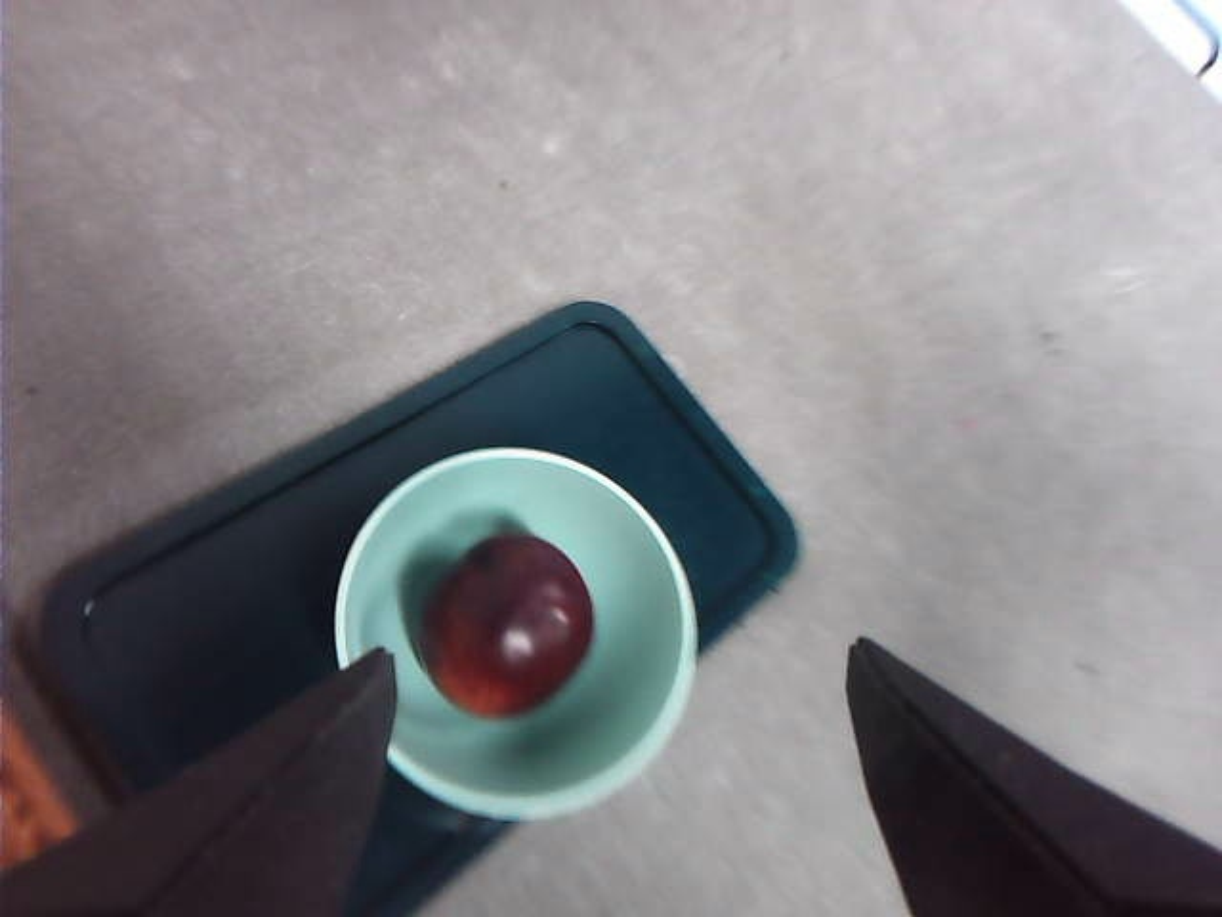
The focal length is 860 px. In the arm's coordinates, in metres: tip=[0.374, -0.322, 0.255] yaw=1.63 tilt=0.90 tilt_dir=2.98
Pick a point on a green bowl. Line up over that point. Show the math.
Green bowl: at (648, 688)
Where the gripper would land: (465, 837)
Error right in the image ≈ 0.057 m
Error up in the image ≈ 0.047 m
Image right, in the arm's axes = (cos(yaw), sin(yaw)) = (cos(1.63), sin(1.63)) = (-0.059, 0.998)
Image up, in the arm's axes = (-sin(yaw), cos(yaw)) = (-0.998, -0.059)
Move = error right × image right + error up × image up = 0.057 × (-0.059, 0.998) + 0.047 × (-0.998, -0.059) = (-0.050, 0.054) m
New position = tip + move = (0.374, -0.322) + (-0.050, 0.054) = (0.324, -0.268) m
Distance to move = √((-0.050)² + 0.054²) = 0.074 m
Lined up before moving (within 0.02 m)? 0.074 ≥ 0.02, so no
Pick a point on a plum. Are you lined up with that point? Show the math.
Plum: at (506, 625)
Where the gripper would land: (465, 837)
Error right in the image ≈ 0.003 m
Error up in the image ≈ 0.061 m
Image right, in the arm's axes = (cos(yaw), sin(yaw)) = (cos(1.63), sin(1.63)) = (-0.059, 0.998)
Image up, in the arm's axes = (-sin(yaw), cos(yaw)) = (-0.998, -0.059)
Move = error right × image right + error up × image up = 0.003 × (-0.059, 0.998) + 0.061 × (-0.998, -0.059) = (-0.061, -0.001) m
New position = tip + move = (0.374, -0.322) + (-0.061, -0.001) = (0.313, -0.323) m
Distance to move = √((-0.061)² + (-0.001)²) = 0.061 m
Lined up (within 0.02 m)? 0.061 ≥ 0.02, so no
